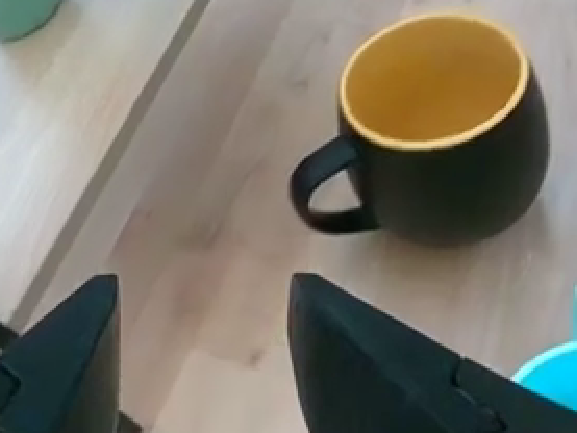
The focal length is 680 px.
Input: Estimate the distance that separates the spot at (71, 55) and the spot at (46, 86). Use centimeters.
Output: Around 2.5 cm.
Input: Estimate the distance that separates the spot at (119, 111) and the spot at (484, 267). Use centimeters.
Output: Around 22.0 cm.
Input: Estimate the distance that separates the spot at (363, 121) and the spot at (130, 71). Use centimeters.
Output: Around 12.8 cm.
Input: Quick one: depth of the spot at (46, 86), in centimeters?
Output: Close to 37.2 cm.
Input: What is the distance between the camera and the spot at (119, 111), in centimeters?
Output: 34.3 cm from the camera.
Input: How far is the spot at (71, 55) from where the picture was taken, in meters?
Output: That's 0.381 m.
